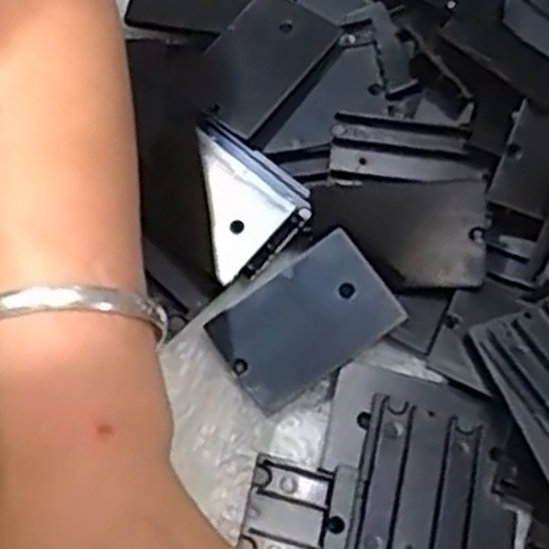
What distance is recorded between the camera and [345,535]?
27.3 cm

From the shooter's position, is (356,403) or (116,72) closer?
(116,72)

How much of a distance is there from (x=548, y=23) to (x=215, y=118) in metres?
0.13

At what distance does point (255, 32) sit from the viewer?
0.32 metres

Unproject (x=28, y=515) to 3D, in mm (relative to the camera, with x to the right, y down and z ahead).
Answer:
(-52, 51, 191)

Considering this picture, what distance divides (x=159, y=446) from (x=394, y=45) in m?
0.19

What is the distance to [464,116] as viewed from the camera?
1.062 feet

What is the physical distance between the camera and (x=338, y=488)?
0.917 feet

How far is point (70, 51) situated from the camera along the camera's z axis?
24.5 cm

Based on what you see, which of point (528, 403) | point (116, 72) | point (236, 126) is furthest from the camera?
point (236, 126)

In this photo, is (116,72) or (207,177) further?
(207,177)

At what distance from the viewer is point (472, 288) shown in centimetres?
30.7

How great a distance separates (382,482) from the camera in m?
0.28

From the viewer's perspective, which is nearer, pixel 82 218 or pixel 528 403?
pixel 82 218

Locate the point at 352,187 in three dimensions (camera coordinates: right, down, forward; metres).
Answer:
(0.025, -0.029, 0.303)

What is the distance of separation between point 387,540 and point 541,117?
14.5cm

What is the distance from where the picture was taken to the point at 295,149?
1.043ft

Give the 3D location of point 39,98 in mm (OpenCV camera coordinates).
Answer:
(-62, -46, 232)

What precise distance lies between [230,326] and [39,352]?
0.10m

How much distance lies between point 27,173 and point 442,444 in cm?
15.3

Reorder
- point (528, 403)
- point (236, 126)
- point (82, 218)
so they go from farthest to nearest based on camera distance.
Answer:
point (236, 126)
point (528, 403)
point (82, 218)

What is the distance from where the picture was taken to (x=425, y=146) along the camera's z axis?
1.026 feet

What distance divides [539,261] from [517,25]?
0.312 feet
